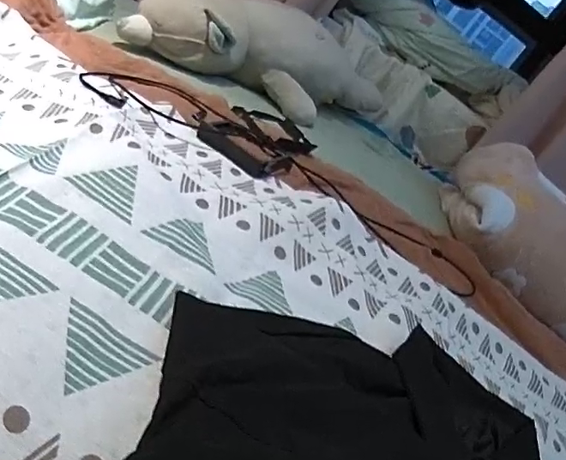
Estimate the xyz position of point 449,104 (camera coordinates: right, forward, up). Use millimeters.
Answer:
(472, 1455, 385)

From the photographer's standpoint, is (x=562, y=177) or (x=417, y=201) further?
(x=562, y=177)

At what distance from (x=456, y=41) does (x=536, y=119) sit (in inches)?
13.69

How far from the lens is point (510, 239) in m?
0.872

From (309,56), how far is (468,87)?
2.294 ft

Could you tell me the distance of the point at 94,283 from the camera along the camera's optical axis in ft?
1.107

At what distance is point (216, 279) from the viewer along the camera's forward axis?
41.5cm

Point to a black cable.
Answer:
(245, 137)

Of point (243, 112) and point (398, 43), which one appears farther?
point (398, 43)

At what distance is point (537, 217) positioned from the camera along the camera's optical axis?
899mm

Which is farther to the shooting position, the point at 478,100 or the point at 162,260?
the point at 478,100

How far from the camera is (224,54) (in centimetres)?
93.5

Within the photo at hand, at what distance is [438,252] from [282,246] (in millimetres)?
368

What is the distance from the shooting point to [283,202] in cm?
58.7

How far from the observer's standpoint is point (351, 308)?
509 millimetres

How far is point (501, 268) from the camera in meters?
0.877

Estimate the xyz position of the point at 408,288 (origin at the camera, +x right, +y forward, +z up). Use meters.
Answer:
(0.148, 0.609, -0.065)

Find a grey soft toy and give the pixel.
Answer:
(245,42)

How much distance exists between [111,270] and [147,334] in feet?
0.202
